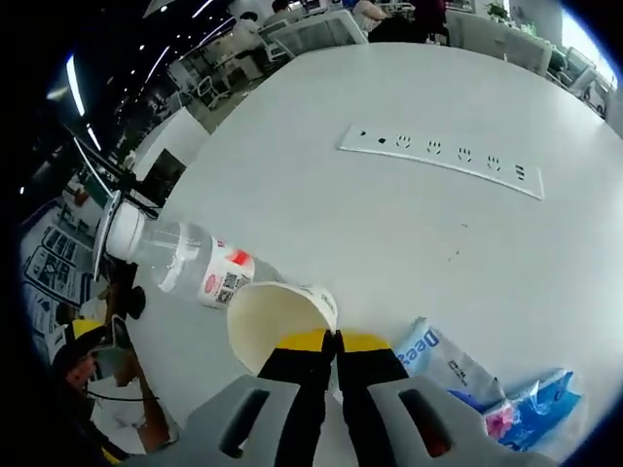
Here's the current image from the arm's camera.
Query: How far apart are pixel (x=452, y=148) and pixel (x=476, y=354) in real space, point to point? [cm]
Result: 25.1 centimeters
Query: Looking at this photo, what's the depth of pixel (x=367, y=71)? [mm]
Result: The camera is 376 millimeters from pixel (x=367, y=71).
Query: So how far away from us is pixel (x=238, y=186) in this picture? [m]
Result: Close to 0.324 meters.
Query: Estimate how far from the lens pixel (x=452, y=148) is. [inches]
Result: The depth is 8.8 inches.
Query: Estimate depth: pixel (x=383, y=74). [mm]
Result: It's roughly 351 millimeters from the lens.
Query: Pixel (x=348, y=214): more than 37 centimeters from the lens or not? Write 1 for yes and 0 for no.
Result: 0
